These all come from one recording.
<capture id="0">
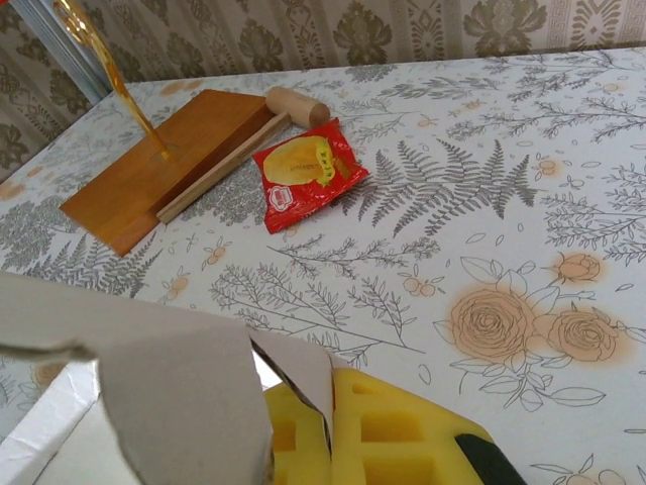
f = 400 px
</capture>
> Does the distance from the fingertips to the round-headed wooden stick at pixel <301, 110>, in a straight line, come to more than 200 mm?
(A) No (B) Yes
(B) Yes
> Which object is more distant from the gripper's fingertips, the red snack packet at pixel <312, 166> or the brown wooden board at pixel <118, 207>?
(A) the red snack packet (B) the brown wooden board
(B) the brown wooden board
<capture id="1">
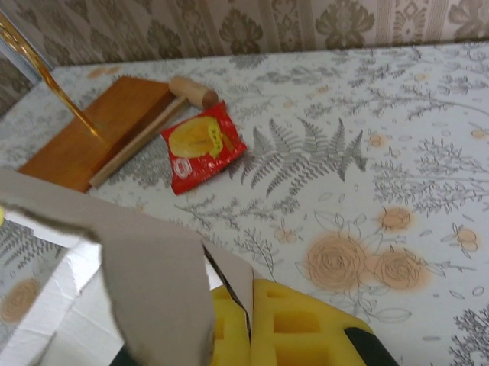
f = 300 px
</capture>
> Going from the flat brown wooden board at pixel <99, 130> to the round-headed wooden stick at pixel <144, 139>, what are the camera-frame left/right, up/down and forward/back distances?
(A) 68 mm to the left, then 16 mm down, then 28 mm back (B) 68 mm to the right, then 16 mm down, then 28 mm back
(B) 68 mm to the right, then 16 mm down, then 28 mm back
